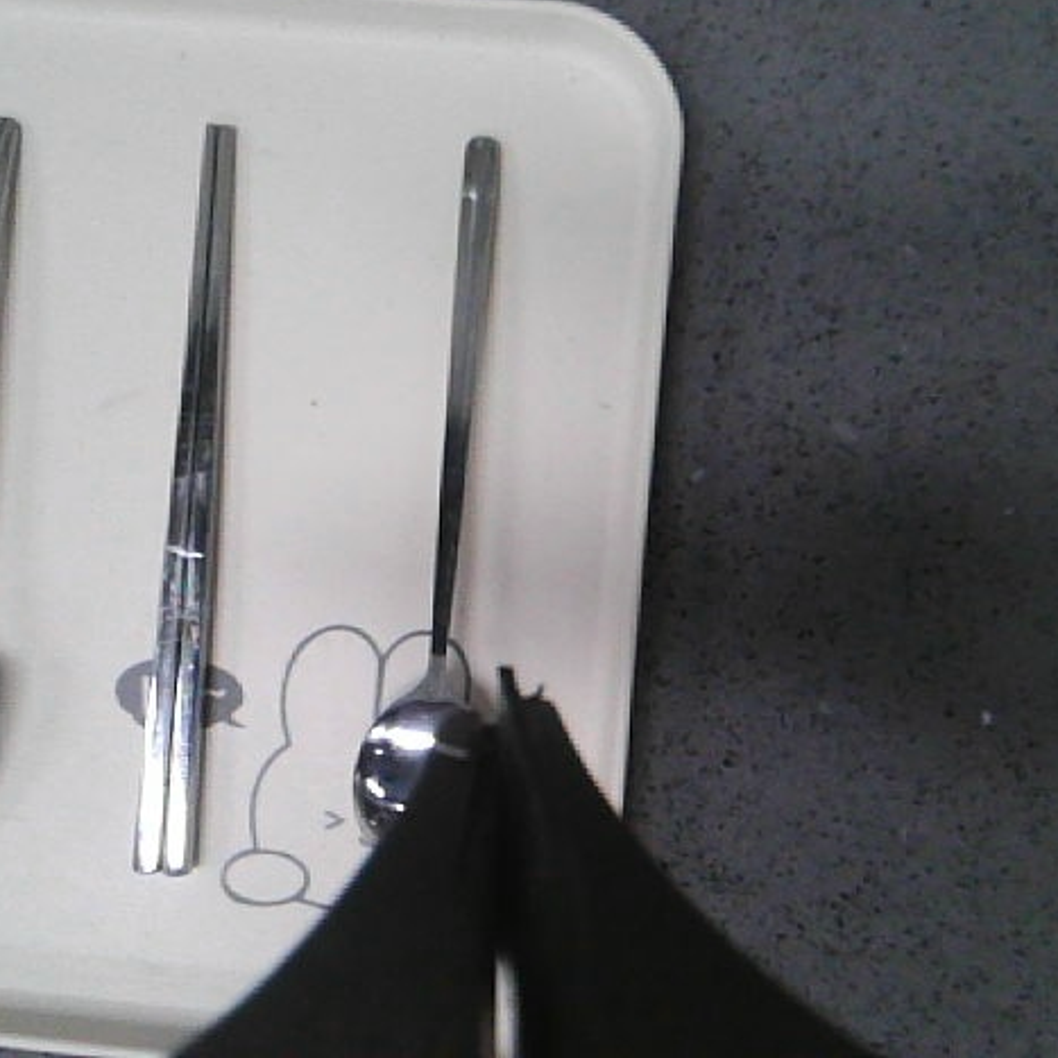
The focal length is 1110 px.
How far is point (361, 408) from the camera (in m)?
0.287
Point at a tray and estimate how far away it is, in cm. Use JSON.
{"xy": [28, 939], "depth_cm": 28.1}
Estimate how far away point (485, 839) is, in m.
0.090
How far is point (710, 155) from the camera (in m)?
0.289
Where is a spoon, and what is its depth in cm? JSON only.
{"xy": [402, 739], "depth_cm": 27.6}
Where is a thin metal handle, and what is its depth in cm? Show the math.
Position in the image: (481, 152)
Opposite edges: (444, 656), (484, 137)
Span in pixels = √((484 - 444)² + (656 - 137)²) = 521 px
Actual span ≈ 13.3 cm
Depth = focal length × actual span / span in pixels = 1110 × 13.3 / 521 = 28.3 cm
